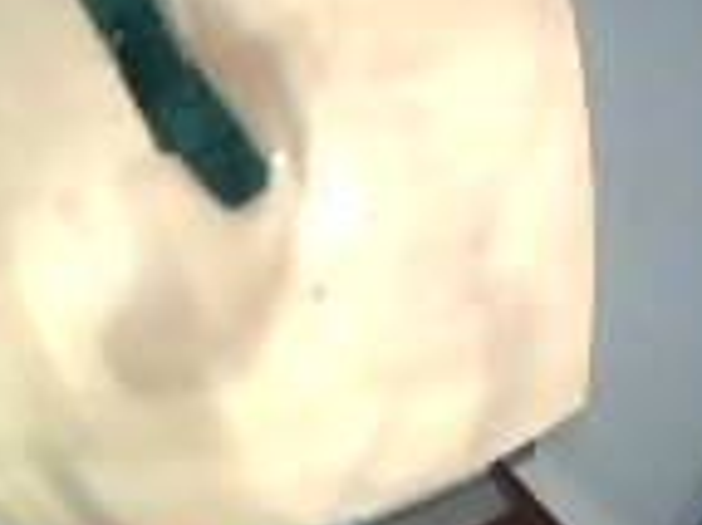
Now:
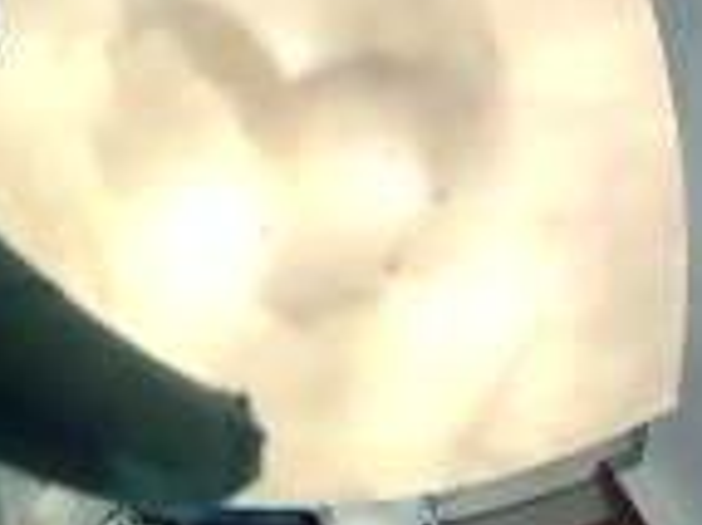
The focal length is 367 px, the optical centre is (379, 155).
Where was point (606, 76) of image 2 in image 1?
[533, 101]
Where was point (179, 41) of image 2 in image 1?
[75, 14]
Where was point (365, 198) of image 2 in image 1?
[286, 217]
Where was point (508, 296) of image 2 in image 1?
[431, 317]
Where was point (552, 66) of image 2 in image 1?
[485, 87]
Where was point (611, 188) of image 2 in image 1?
[530, 209]
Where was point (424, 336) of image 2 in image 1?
[346, 362]
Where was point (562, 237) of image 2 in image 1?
[484, 257]
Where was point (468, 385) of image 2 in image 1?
[391, 408]
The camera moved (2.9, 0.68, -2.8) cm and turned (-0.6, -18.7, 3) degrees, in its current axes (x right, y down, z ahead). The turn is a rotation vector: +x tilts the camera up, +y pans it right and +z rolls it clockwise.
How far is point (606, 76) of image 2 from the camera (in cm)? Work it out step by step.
Match in image 1: (533, 101)
Lens distortion: too large to triangulate
Depth by eye ≈ 25.5 cm
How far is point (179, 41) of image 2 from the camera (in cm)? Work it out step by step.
Match in image 1: (75, 14)
Lens distortion: too large to triangulate
Depth by eye ≈ 25.6 cm
